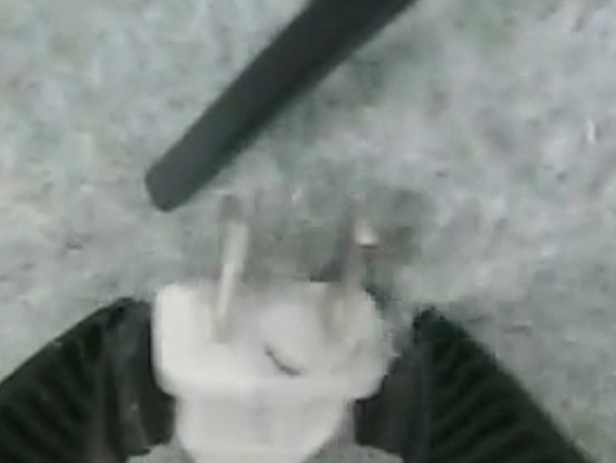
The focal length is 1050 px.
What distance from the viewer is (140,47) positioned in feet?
0.351

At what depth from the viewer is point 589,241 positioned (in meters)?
0.120

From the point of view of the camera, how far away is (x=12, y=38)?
0.348 ft

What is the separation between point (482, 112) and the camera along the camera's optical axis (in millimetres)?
112

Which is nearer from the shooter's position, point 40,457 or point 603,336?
point 40,457

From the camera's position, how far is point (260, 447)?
0.396 ft

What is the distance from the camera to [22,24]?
105 millimetres

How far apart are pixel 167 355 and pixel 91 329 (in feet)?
0.037

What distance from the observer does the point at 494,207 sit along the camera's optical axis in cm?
11.7

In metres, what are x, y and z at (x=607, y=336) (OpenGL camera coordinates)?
(0.035, -0.012, -0.127)

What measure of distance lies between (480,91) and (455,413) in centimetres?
3.3

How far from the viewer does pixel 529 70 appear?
0.359 feet

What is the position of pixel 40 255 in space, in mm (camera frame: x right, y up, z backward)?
(-31, -3, -120)

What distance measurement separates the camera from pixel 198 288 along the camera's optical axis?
0.118 meters

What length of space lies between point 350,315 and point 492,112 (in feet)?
0.088

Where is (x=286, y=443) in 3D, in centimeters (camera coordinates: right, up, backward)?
(-0.3, -2.4, -12.0)

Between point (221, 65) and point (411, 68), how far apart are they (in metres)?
0.020

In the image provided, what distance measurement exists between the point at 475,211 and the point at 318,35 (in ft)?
0.146

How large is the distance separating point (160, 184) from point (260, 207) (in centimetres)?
1.2
